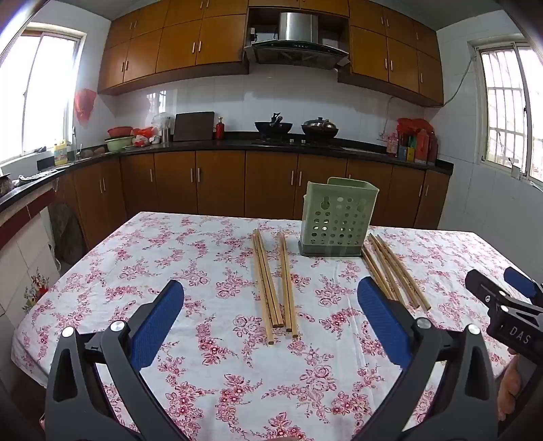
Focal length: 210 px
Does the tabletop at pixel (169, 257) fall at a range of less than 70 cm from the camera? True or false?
true
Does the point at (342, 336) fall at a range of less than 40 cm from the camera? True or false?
true
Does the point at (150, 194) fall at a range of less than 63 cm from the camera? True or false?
false
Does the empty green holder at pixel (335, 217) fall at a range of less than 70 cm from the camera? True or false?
true
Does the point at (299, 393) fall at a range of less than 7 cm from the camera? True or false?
false
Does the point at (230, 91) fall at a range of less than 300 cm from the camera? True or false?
true
